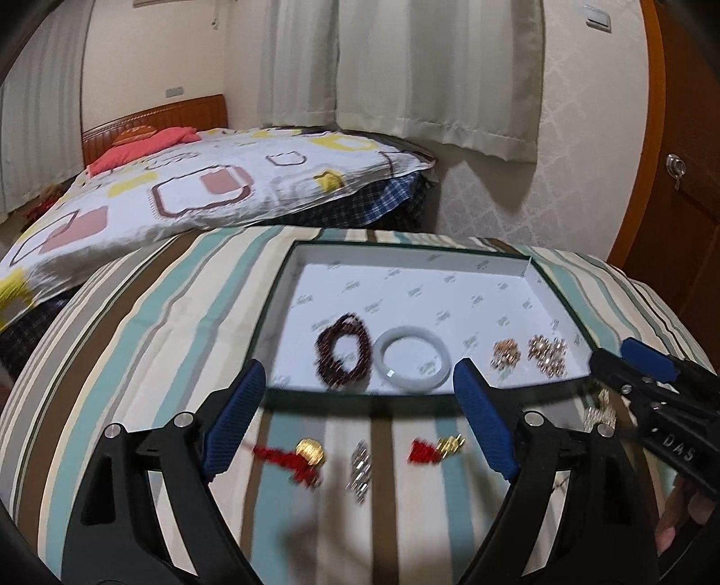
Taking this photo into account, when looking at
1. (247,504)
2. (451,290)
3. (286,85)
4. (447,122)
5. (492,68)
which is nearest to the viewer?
(247,504)

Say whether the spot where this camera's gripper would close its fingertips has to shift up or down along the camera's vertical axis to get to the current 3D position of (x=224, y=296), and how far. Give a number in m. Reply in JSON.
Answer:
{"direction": "up", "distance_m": 0.028}

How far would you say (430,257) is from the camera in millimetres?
348

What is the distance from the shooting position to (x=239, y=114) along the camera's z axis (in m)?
1.882

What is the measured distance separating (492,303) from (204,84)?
2836 millimetres

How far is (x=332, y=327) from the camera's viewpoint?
0.830 feet

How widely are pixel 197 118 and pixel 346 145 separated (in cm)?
193.7

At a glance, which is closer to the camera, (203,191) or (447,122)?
(203,191)

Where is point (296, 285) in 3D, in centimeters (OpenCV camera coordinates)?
(-7.4, -0.6, 31.9)

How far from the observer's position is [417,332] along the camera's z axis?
0.258 meters

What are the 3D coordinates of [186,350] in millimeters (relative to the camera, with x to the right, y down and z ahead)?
(-169, 58, 226)

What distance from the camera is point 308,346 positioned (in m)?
0.246

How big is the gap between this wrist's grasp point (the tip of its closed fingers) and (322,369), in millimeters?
93

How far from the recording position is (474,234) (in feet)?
3.197

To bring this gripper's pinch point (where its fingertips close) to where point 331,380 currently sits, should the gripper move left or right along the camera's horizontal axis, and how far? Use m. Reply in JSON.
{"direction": "left", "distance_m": 0.022}

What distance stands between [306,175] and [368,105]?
0.515 m

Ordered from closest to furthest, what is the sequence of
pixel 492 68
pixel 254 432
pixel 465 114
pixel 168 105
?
1. pixel 254 432
2. pixel 492 68
3. pixel 465 114
4. pixel 168 105

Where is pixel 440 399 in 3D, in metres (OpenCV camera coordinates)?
(0.056, 0.076, 0.178)

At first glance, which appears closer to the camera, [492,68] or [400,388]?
[400,388]

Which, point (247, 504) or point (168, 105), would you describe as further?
point (168, 105)

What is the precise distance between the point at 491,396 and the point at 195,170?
82.8 cm

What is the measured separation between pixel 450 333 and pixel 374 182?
2.231 feet

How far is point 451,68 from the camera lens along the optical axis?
66.1 centimetres

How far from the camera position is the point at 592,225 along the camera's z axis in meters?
0.625

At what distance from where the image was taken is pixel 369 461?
0.165 metres

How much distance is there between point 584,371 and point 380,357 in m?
0.225

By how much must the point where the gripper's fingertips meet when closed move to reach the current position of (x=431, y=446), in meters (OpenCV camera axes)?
(0.049, 0.073, 0.036)
